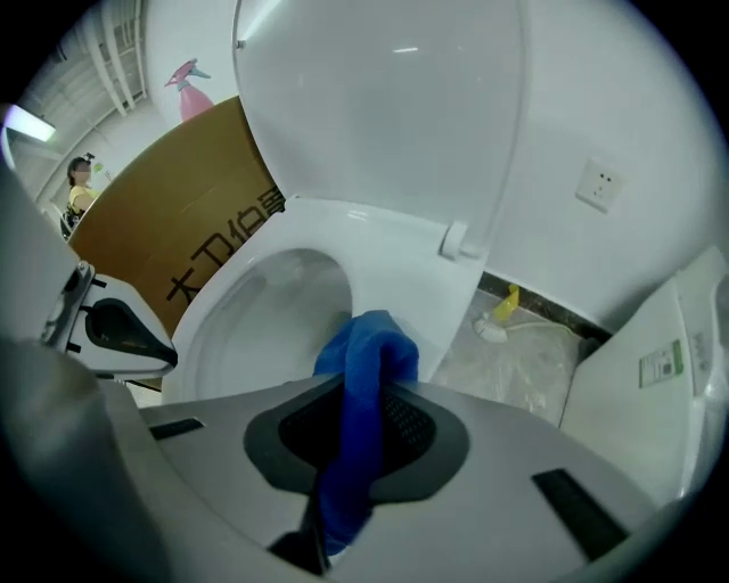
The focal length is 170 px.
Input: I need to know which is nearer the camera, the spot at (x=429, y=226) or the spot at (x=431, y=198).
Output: the spot at (x=431, y=198)
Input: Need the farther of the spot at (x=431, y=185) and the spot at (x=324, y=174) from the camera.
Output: the spot at (x=324, y=174)
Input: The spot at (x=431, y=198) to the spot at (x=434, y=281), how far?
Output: 8.5 cm
